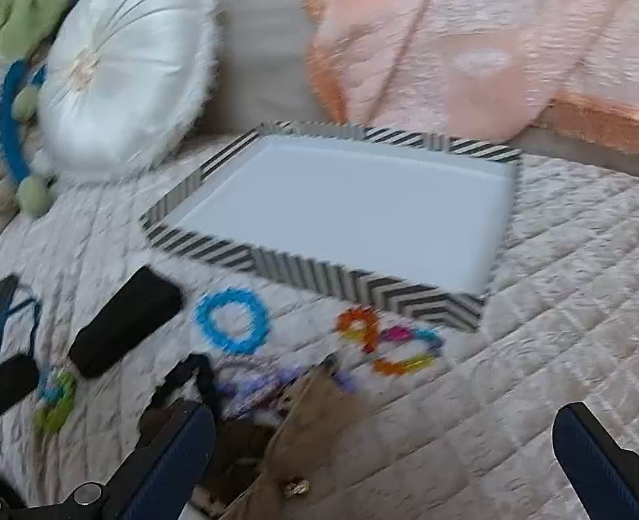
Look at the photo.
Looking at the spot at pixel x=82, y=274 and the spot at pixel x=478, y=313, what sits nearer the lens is the spot at pixel x=478, y=313.
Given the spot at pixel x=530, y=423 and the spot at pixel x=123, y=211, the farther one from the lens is the spot at pixel x=123, y=211.
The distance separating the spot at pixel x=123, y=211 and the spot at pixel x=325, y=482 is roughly 43 cm.
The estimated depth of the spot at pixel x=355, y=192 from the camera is 41 cm.
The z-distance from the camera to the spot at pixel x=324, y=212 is 39 cm.
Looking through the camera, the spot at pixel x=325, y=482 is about 20 cm away.
